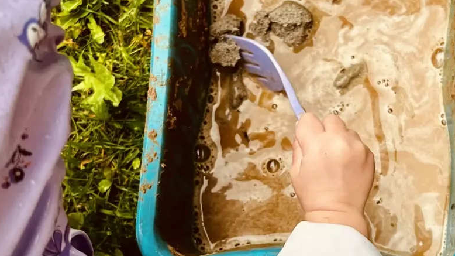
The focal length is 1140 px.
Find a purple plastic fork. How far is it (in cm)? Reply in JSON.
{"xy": [267, 70], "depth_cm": 86.9}
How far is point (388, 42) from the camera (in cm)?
88.6
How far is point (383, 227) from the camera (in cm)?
85.3
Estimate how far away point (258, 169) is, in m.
0.88
